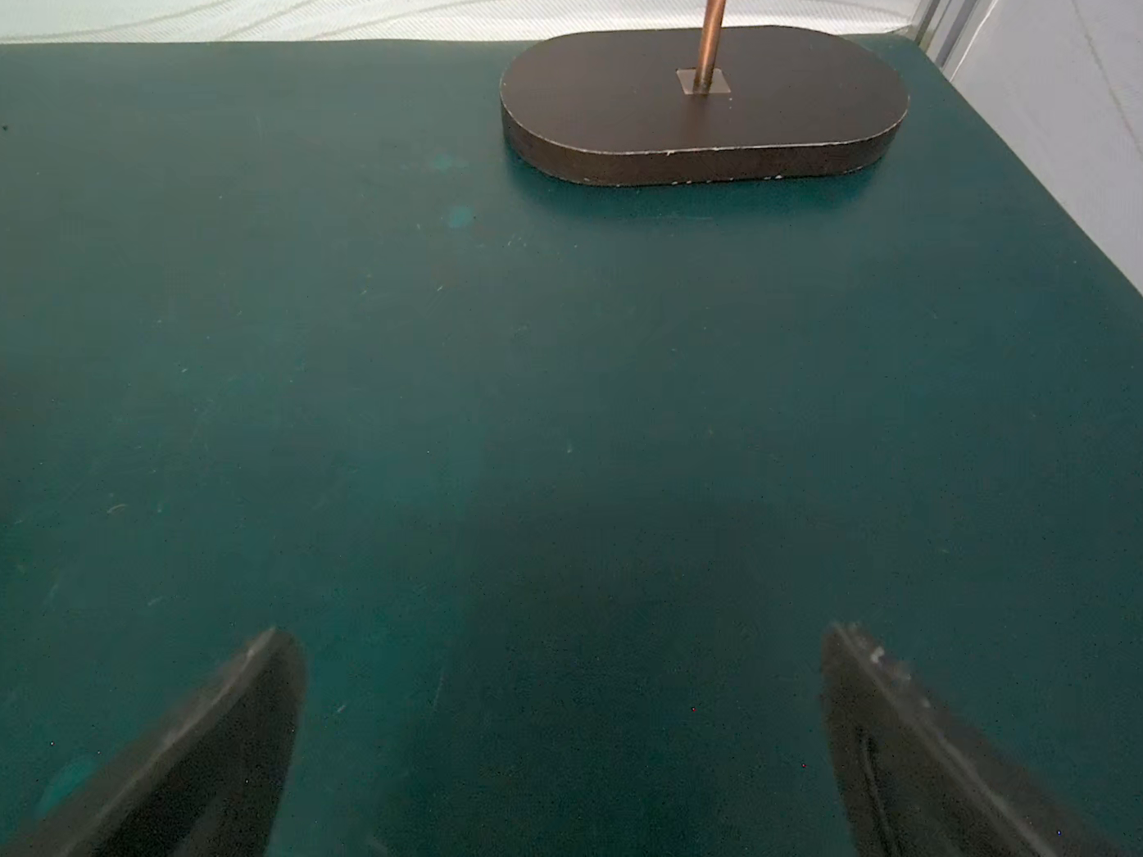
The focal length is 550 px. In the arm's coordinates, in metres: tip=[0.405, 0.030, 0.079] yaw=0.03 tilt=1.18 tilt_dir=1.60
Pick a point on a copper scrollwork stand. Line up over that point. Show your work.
Copper scrollwork stand: at (703, 104)
Going straight down, the gripper lands at: (538, 741)
Gap right in the picture ≈ 0.086 m
Gap up in the picture ≈ 0.270 m
Picture right, in the arm's axes = (cos(yaw), sin(yaw)) = (cos(0.03), sin(0.03)) = (1.000, 0.030)
Picture up, in the arm's axes = (-sin(yaw), cos(yaw)) = (-0.030, 1.000)
Move = gap right × picture right + gap up × picture up = 0.086 × (1.000, 0.030) + 0.270 × (-0.030, 1.000) = (0.078, 0.273) m
Goal = tip + move = (0.405, 0.030) + (0.078, 0.273) = (0.483, 0.303) m
Length of the move = √(0.078² + 0.273²) = 0.284 m
Lined up before moving (within 0.02 m)? 0.284 ≥ 0.02, so no
